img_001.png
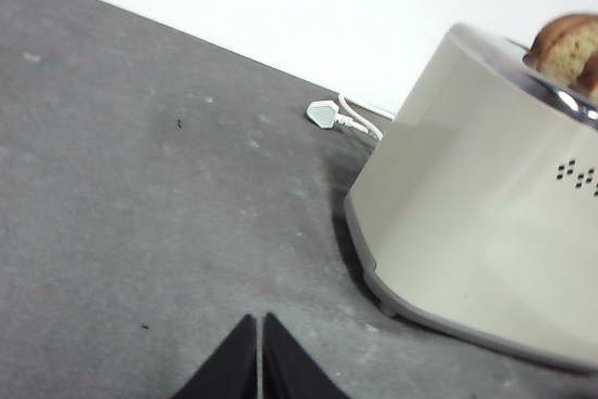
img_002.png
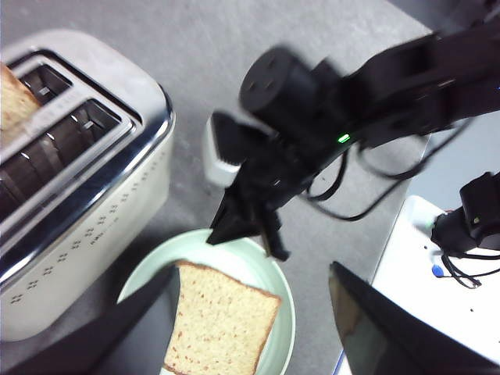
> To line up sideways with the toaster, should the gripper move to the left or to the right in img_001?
right
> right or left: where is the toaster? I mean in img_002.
left
